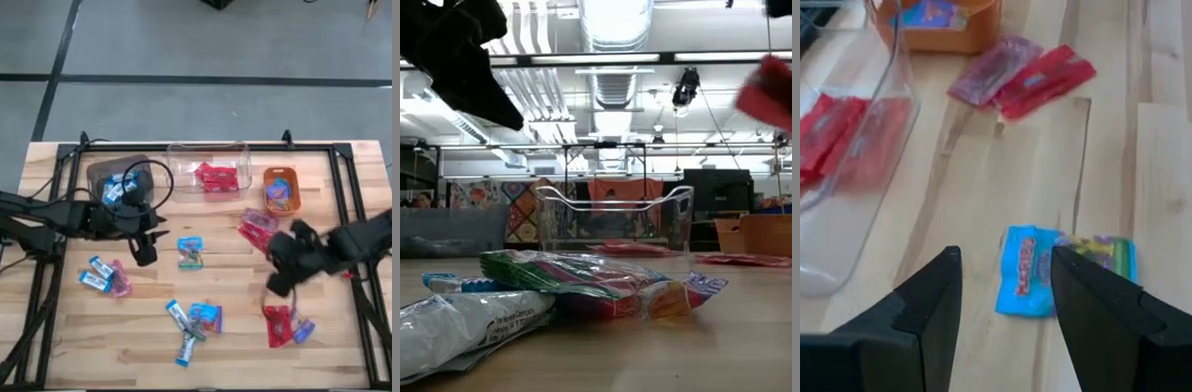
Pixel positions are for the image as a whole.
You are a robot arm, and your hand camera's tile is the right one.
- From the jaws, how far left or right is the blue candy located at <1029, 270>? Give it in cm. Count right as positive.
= +2.9
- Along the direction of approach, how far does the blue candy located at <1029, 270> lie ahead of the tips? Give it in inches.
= 5.1
